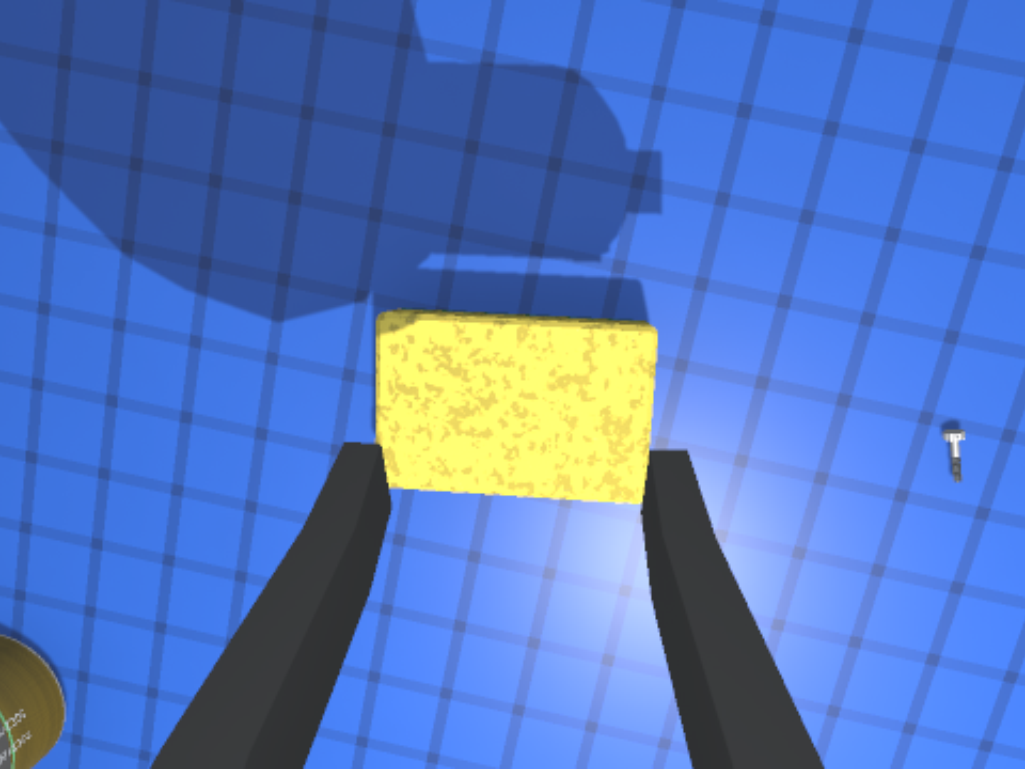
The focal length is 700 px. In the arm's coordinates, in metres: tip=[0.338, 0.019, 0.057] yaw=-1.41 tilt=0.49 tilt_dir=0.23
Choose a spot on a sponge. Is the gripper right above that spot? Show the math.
Sponge: at (515, 402)
Going straight down, the gripper lands at: (536, 411)
Error right in the picture ≈ -0.007 m
Error up in the picture ≈ 0.002 m
Picture right, in the arm's axes = (cos(yaw), sin(yaw)) = (cos(-1.41), sin(-1.41)) = (0.160, -0.987)
Picture up, in the arm's axes = (-sin(yaw), cos(yaw)) = (0.987, 0.160)
Move = error right · picture right + error up · picture up = -0.007 · (0.160, -0.987) + 0.002 · (0.987, 0.160) = (0.001, 0.007) m
Goal = tip + move = (0.338, 0.019) + (0.001, 0.007) = (0.339, 0.026) m
Length of the move = √(0.001² + 0.007²) = 0.007 m
Lined up (within 0.02 m)? 0.007 < 0.02, so yes
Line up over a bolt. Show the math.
Bolt: at (955, 451)
Going straight down, the gripper lands at: (536, 411)
Error right in the picture ≈ 0.157 m
Error up in the picture ≈ -0.016 m
Picture right, in the arm's axes = (cos(yaw), sin(yaw)) = (cos(-1.41), sin(-1.41)) = (0.160, -0.987)
Picture up, in the arm's axes = (-sin(yaw), cos(yaw)) = (0.987, 0.160)
Move = error right · picture right + error up · picture up = 0.157 · (0.160, -0.987) + (-0.016) · (0.987, 0.160) = (0.009, -0.158) m
Goal = tip + move = (0.338, 0.019) + (0.009, -0.158) = (0.347, -0.139) m
Length of the move = √(0.009² + (-0.158)²) = 0.158 m
Lined up to begin with (within 0.02 m)? 0.158 ≥ 0.02, so no
